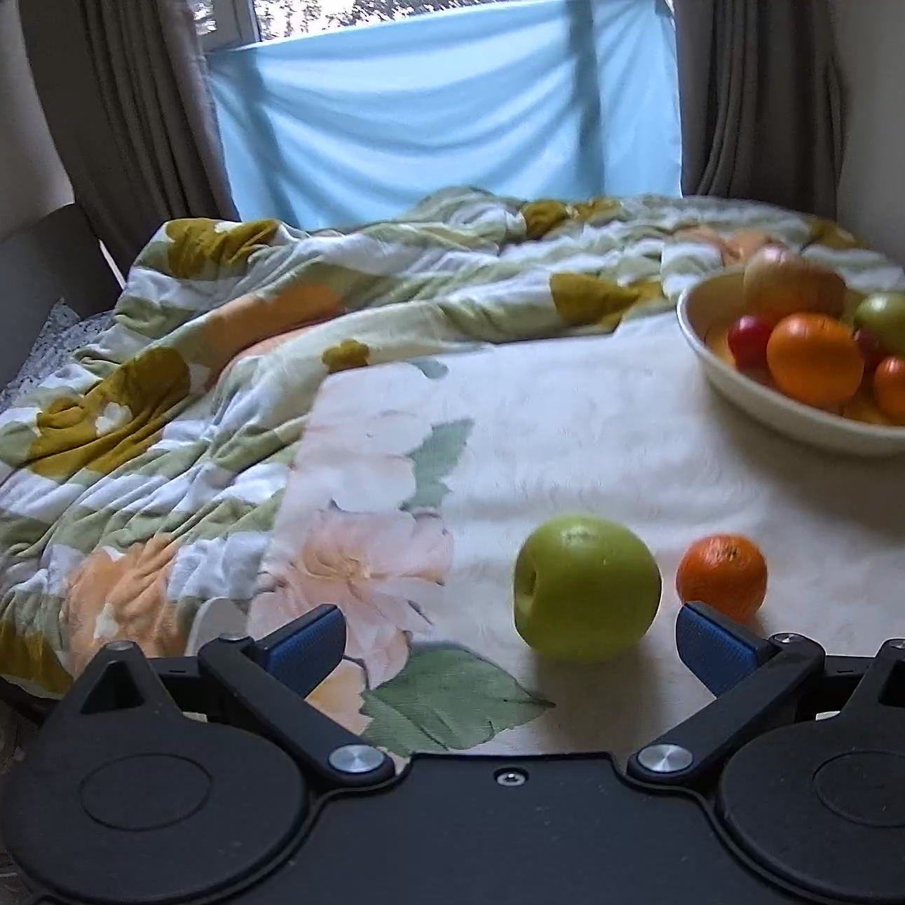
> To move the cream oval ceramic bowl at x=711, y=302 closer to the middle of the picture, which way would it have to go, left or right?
Left
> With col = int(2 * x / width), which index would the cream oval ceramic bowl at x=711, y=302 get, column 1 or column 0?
Column 1
